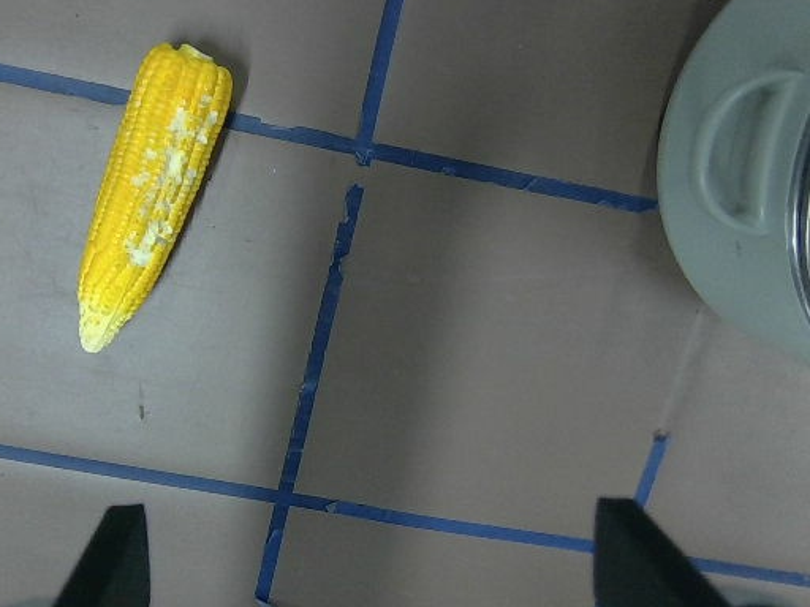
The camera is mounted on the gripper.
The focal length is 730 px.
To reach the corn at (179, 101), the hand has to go left.
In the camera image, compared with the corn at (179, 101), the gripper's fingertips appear lower.
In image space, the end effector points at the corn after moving up.
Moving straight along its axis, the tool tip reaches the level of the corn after 9.0 in.
